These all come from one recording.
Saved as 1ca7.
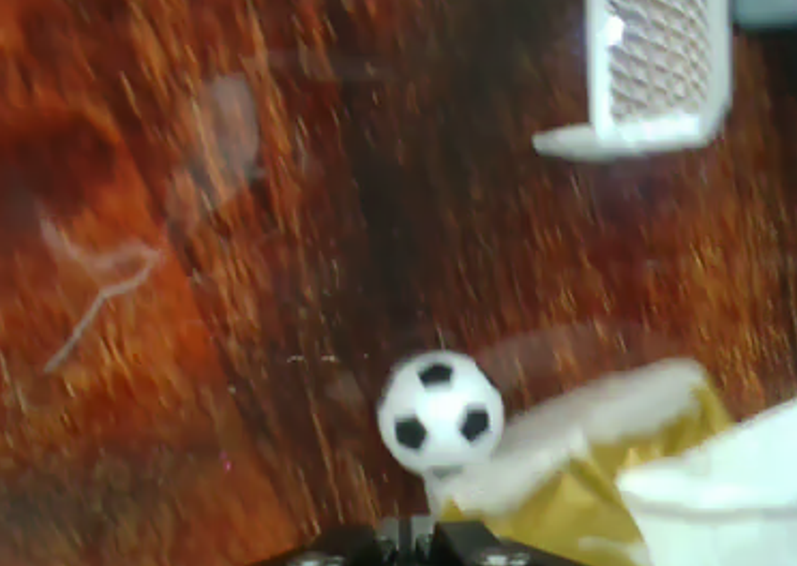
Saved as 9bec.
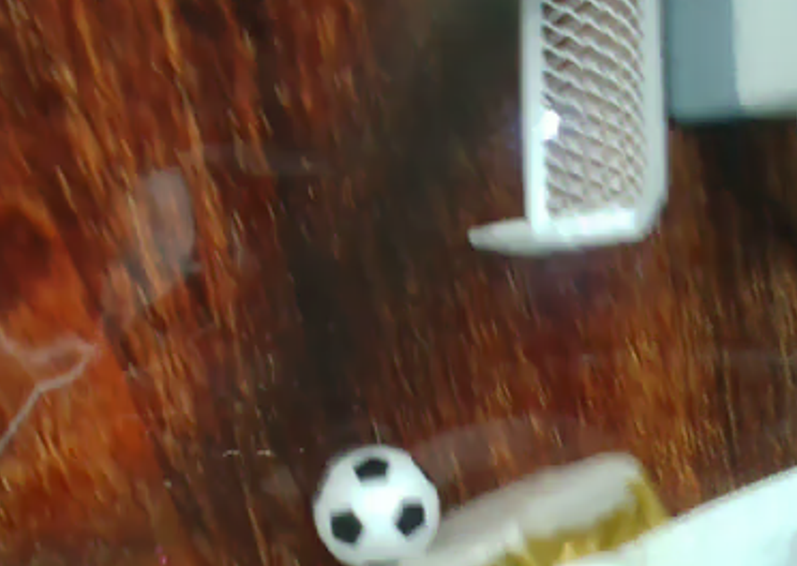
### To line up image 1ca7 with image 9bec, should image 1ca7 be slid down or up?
down

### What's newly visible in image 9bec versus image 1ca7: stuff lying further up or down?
up

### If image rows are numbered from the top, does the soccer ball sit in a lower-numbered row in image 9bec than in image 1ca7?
no

